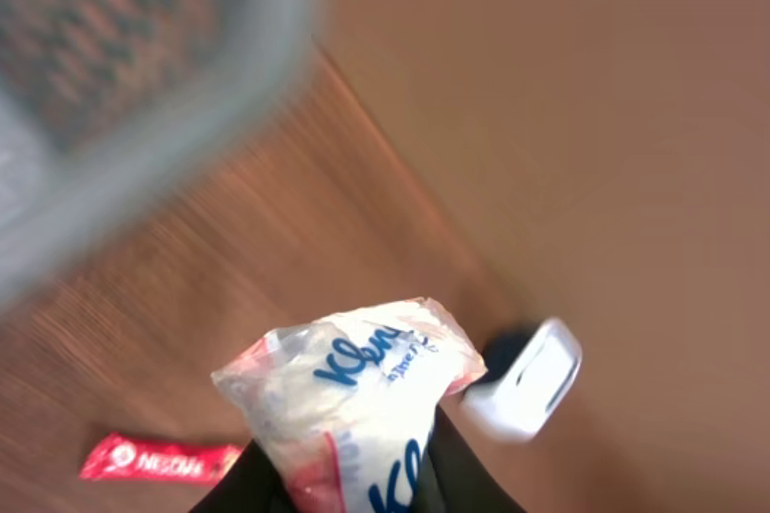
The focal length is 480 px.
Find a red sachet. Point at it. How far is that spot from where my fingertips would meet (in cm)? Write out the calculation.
Where the fingertips would meet: pixel (354, 419), depth ≈ 9.5 cm
Red sachet: pixel (126, 459), depth ≈ 33.7 cm
Forward = object depth - fingertip depth = 33.7 - 9.5 = 24.2 cm
Right of the fingertips ≈ -16.6 cm
Down from the fingertips ≈ 11.6 cm
Total distance = sqrt(forward^2 + right^2 + down^2) = sqrt(24.2^2 + (-16.6)^2 + 11.6^2) = 31.6 cm
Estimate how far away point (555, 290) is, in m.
0.59
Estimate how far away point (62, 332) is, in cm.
33.1
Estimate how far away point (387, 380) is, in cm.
7.3
